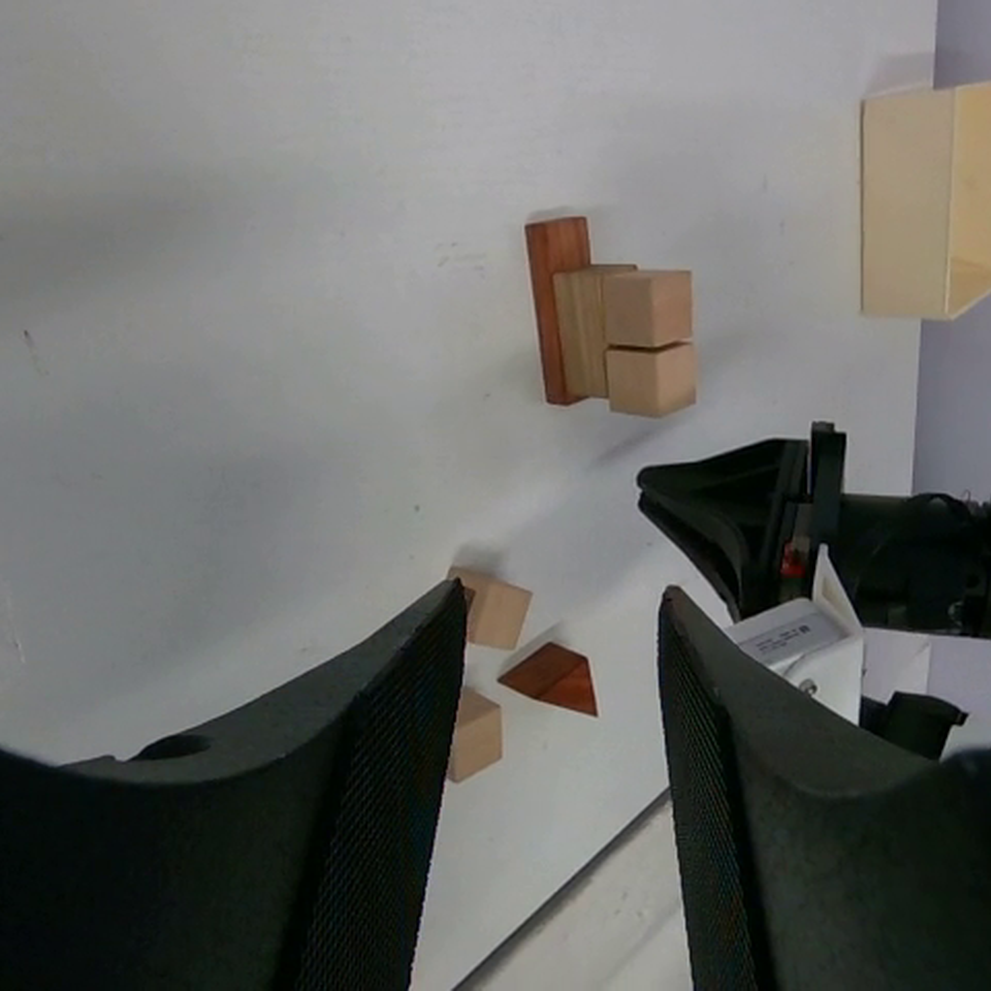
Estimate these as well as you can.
In the real world, how wide is the plain tan cube near [647, 304]? I need it in cm. Return JSON.
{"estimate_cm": 4.0}
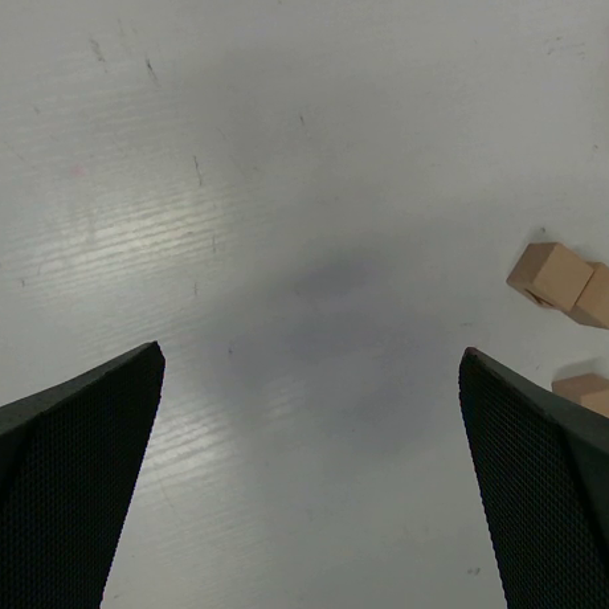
In the real world, how wide is the tan wooden block near [548, 274]? I need it in cm. Return JSON.
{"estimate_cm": 3.9}
